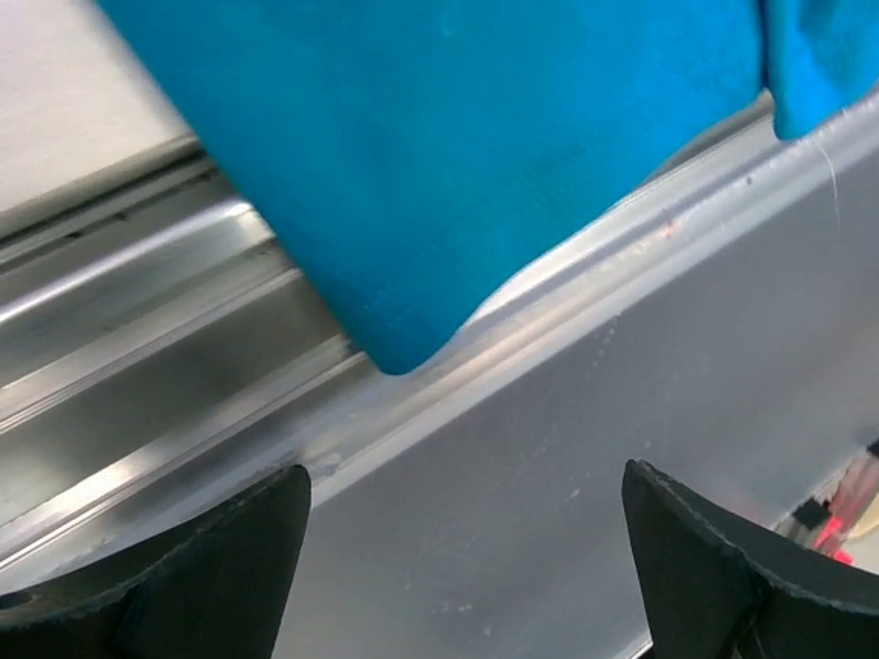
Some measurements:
Q1. What's the remaining forward stroke to the hem @ (400,339) in cm?
A1. 1.3 centimeters

Q2. What is the lateral distance, with direction, from the gripper tips to the hem @ (400,339) in cm?
A2. 1.3 centimeters to the left

